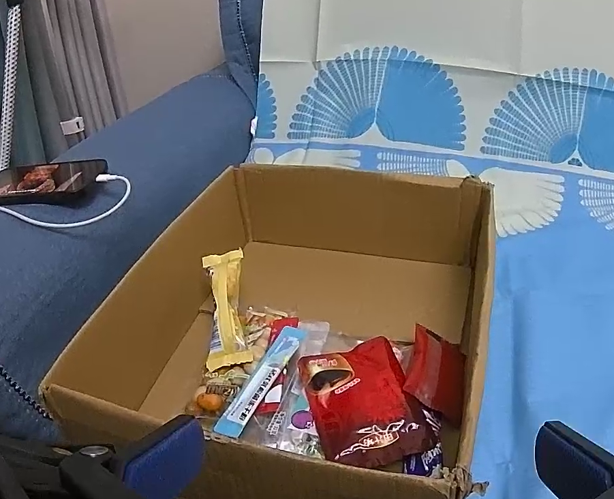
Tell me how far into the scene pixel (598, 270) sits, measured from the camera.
52.8 cm
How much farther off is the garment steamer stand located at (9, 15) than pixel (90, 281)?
25.1 cm
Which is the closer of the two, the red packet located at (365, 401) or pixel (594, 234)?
The red packet located at (365, 401)
